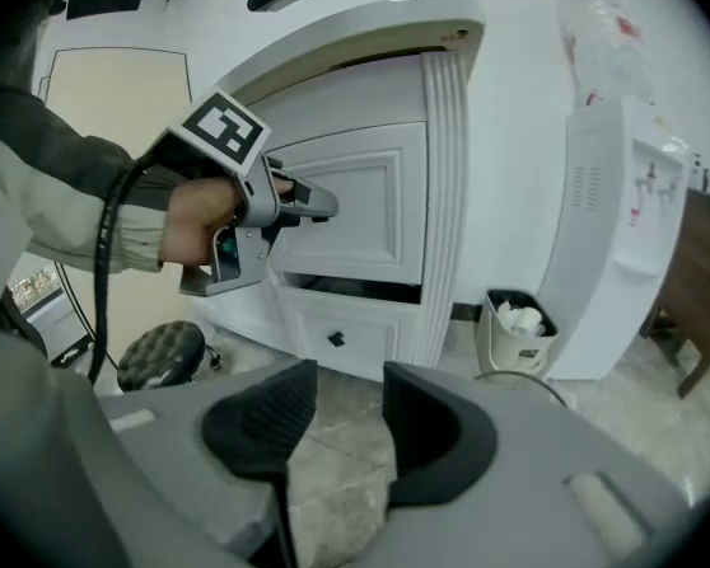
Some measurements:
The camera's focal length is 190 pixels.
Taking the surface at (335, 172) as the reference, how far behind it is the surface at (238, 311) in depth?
29.2 centimeters more distance.

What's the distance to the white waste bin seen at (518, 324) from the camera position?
Looks like 47.7 centimeters.

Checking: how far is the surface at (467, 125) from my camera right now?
Estimated at 16.0 centimeters.

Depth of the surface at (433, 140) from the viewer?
Depth: 18.1 centimeters.

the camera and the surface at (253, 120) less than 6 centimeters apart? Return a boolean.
False

